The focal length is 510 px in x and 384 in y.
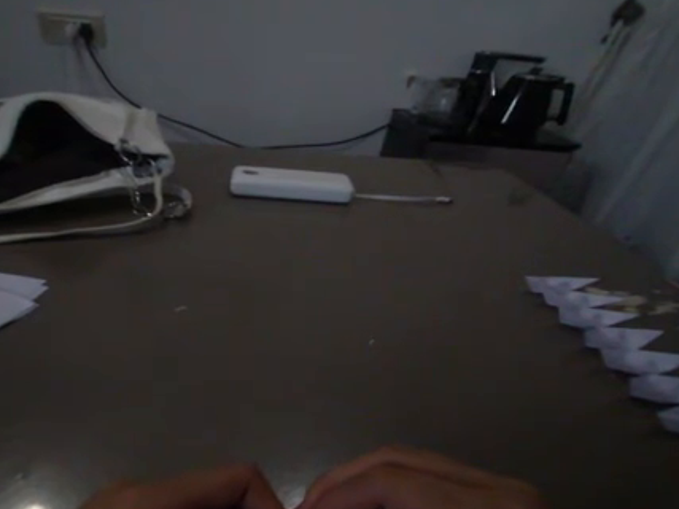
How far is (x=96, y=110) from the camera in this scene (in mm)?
512

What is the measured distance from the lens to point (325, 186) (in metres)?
0.635

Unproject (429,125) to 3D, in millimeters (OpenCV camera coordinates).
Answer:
(215, -432, 1403)

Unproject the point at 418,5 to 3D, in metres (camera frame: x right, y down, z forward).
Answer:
(0.180, -0.832, 1.431)

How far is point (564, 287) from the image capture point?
0.487 metres

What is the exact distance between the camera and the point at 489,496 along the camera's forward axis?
0.511 feet

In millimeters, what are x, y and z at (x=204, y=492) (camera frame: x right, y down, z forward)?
(-47, 109, 159)

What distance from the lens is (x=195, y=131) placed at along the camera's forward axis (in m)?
1.473

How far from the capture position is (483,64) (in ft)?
4.674

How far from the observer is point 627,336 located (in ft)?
1.367

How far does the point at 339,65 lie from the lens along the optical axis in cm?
147.7

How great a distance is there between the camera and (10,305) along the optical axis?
12.63 inches
